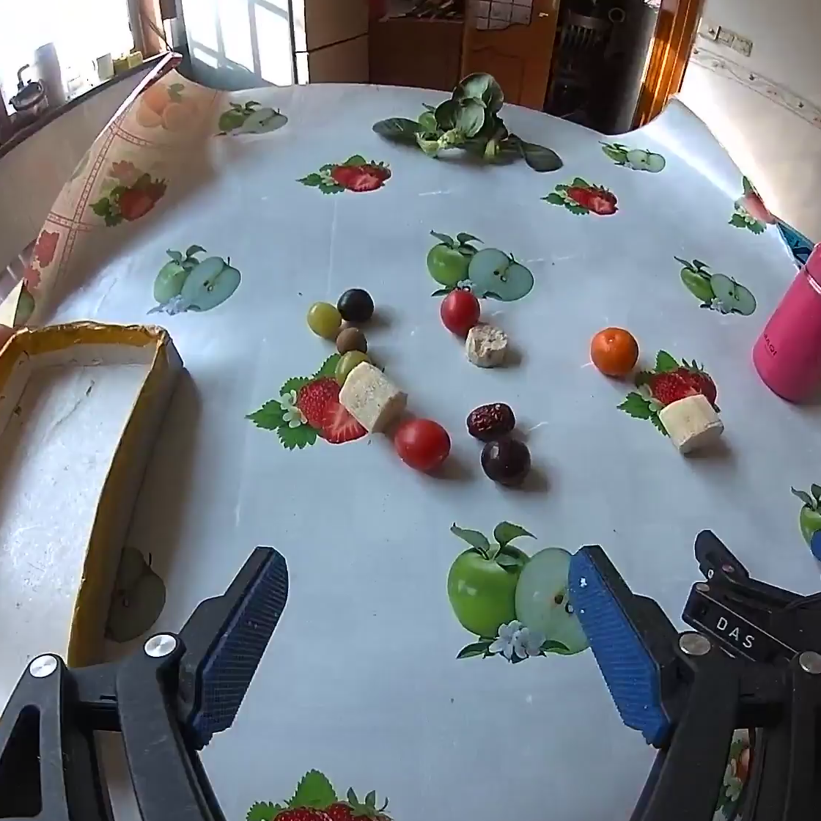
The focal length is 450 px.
Operator: Any idea how wide the small red tomato at 422,443 is? Measure in mm. Digits only.
Robot: 32
